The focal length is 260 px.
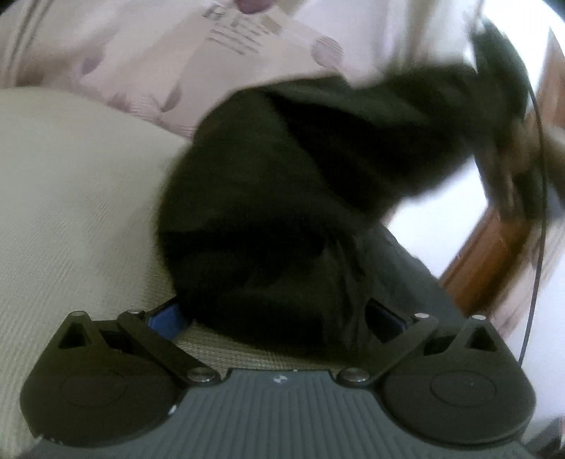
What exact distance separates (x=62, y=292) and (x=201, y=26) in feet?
1.826

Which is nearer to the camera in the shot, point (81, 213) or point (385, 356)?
point (385, 356)

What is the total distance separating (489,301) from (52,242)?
5.121 ft

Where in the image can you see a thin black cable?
(542, 238)

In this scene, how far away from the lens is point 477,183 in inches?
26.96

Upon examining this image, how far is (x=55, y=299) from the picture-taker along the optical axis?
10.5 cm

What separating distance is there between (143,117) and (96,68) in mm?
189

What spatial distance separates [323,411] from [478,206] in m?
0.996

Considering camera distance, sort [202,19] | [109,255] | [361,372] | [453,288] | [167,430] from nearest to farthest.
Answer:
[167,430]
[361,372]
[109,255]
[202,19]
[453,288]

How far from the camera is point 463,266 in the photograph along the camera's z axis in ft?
2.870

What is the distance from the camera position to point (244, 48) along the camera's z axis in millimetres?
433

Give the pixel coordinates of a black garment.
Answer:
(282, 211)

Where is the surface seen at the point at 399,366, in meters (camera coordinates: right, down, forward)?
(0.032, 0.035, 0.060)

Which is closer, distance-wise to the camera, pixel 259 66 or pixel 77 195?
pixel 77 195

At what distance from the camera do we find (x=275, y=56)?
1.478 feet

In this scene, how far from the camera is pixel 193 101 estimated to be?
0.480 metres

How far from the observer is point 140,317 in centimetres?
9.1

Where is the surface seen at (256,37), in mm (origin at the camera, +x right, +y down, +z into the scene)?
(-46, -404, 421)

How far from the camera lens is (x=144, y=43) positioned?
0.400 meters
